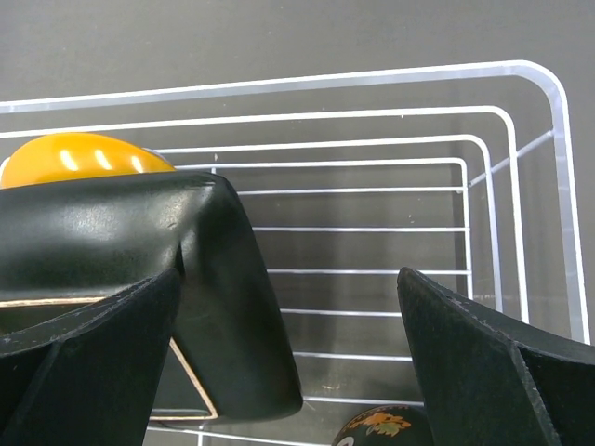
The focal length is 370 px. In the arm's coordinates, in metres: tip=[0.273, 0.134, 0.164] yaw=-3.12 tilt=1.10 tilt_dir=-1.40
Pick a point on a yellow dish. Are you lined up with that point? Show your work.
Yellow dish: pixel (79, 158)
Going straight down, the gripper lands at: (340, 289)
Error right in the picture ≈ -0.121 m
Error up in the picture ≈ 0.065 m
Picture right, in the arm's axes = (cos(yaw), sin(yaw)) = (cos(-3.12), sin(-3.12)) = (-1.000, -0.022)
Picture up, in the arm's axes = (-sin(yaw), cos(yaw)) = (0.022, -1.000)
Move = error right · picture right + error up · picture up = -0.121 · (-1.000, -0.022) + 0.065 · (0.022, -1.000) = (0.122, -0.062) m
Target = tip + move = (0.273, 0.134) + (0.122, -0.062) = (0.395, 0.072) m
Distance to move = √(0.122² + (-0.062)²) = 0.137 m
Lined up (within 0.02 m)? 0.137 ≥ 0.02, so no
